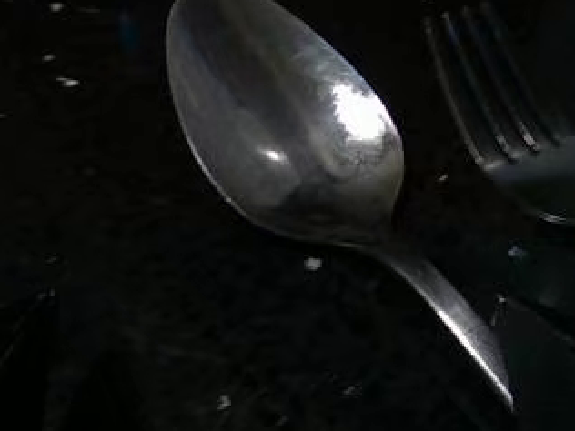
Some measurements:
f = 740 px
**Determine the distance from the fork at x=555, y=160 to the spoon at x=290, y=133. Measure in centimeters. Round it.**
Approx. 5 cm.

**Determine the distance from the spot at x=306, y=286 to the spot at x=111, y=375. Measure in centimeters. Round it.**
Approx. 3 cm.

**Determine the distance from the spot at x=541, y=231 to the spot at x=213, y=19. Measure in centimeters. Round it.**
Approx. 8 cm.

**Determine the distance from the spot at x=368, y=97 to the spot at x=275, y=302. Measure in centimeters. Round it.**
Approx. 5 cm.

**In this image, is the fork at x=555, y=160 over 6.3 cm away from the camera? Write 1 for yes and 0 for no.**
1

